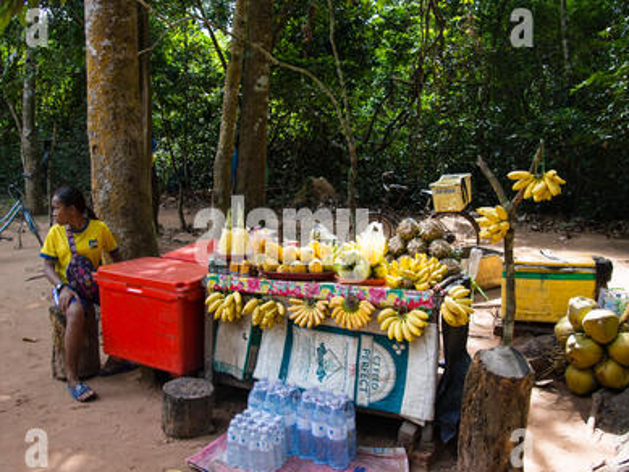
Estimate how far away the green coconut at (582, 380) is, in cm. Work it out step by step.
Edges: (564, 380), (596, 380)
Actual span ≈ 22.0 cm
Span in pixels = 596 - 564 = 32 px
Focal length ≈ 520 px
Depth = focal length · actual span / span in pixels = 520 · 22.0 / 32 = 357.5 cm
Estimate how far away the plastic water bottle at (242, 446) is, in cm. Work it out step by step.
Edges: (241, 416), (241, 469)
Actual span ≈ 30.0 cm
Span in pixels = 469 - 416 = 53 px
Depth = focal length · actual span / span in pixels = 520 · 30.0 / 53 = 294.3 cm
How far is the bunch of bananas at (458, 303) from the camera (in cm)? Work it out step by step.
Edges: (457, 284), (457, 327)
Actual span ≈ 24.7 cm
Span in pixels = 327 - 284 = 43 px
Depth = focal length · actual span / span in pixels = 520 · 24.7 / 43 = 298.7 cm
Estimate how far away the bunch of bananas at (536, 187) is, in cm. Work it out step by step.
Edges: (512, 185), (565, 184)
Actual span ≈ 28.6 cm
Span in pixels = √((565 - 512)² + (185 - 184)²) = 53 px
Depth = focal length · actual span / span in pixels = 520 · 28.6 / 53 = 280.6 cm
